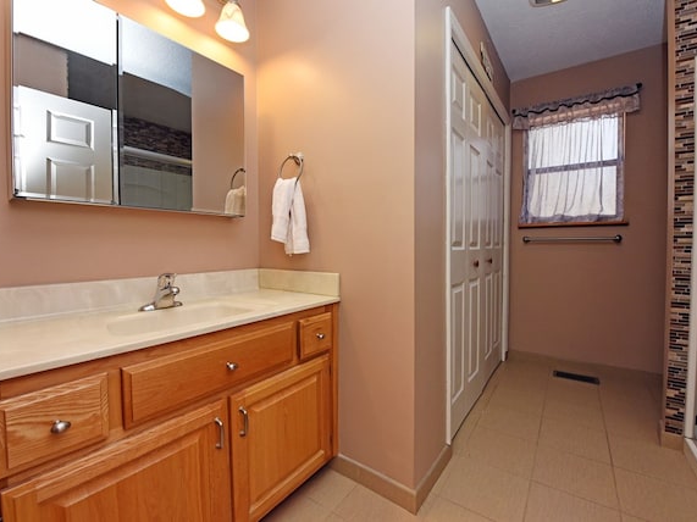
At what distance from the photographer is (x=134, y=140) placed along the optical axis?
4.21 ft

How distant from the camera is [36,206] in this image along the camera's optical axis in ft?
3.58

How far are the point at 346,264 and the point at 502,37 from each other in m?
2.08

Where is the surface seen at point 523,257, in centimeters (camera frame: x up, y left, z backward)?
(3, -154, -287)

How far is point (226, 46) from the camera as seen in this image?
1612mm

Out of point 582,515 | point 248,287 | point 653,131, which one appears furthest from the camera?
point 653,131

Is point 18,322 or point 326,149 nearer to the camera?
point 18,322

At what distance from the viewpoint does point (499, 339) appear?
9.11 ft

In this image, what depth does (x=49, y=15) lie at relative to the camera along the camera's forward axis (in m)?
1.08

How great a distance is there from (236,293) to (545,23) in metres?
2.55

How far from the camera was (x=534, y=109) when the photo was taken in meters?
2.76

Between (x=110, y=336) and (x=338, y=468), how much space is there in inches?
44.4

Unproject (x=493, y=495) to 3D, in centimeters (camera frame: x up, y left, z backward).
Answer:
(-97, -60, -135)

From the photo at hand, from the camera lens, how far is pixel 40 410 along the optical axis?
26.2 inches

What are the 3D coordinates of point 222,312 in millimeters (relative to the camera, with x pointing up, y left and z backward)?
(-220, 535, -1409)

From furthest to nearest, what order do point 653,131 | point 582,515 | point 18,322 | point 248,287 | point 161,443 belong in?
1. point 653,131
2. point 248,287
3. point 582,515
4. point 18,322
5. point 161,443

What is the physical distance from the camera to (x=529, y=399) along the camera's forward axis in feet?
7.15

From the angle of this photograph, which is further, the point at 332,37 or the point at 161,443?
the point at 332,37

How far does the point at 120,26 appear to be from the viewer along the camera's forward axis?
1234 mm

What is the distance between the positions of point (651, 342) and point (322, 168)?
2.74 meters

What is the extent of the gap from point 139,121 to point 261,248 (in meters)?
0.76

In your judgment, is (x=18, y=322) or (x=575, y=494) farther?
(x=575, y=494)

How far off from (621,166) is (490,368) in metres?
1.82
